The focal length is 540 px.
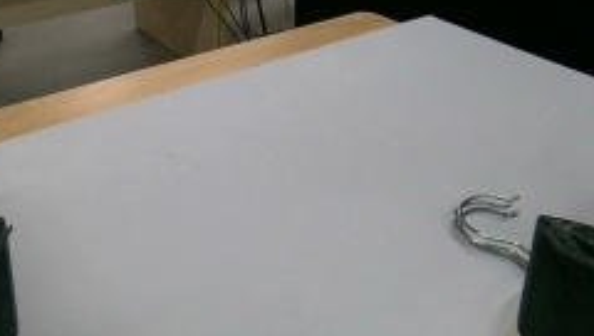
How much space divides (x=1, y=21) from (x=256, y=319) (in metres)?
1.354

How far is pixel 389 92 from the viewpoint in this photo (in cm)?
55.0

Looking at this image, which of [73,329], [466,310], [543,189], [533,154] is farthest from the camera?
[533,154]

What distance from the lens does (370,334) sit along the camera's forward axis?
11.87 inches

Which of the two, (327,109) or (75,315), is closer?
(75,315)

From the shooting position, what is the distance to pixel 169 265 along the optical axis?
0.325 m

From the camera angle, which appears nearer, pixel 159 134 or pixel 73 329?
pixel 73 329

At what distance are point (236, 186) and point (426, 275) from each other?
0.146 meters

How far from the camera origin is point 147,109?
479 millimetres

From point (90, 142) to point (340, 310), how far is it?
249mm

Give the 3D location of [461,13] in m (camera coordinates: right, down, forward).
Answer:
(0.363, -0.348, 1.316)

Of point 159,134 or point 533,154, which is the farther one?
point 533,154

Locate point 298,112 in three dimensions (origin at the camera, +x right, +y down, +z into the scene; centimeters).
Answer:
(-0.1, -5.0, 50.1)

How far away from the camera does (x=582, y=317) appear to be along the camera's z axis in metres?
0.083

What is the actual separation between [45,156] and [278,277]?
216mm

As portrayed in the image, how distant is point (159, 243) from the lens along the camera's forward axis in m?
0.340

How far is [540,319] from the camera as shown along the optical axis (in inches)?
3.57

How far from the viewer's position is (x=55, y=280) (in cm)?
30.2

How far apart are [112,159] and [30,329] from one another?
0.170m

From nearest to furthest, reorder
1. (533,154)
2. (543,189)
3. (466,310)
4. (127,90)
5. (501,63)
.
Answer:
1. (466,310)
2. (543,189)
3. (533,154)
4. (127,90)
5. (501,63)

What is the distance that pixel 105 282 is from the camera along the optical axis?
0.306m

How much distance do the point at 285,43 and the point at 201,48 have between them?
127.1 cm

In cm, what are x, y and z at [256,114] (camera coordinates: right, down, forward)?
(-3.8, -4.7, 48.8)
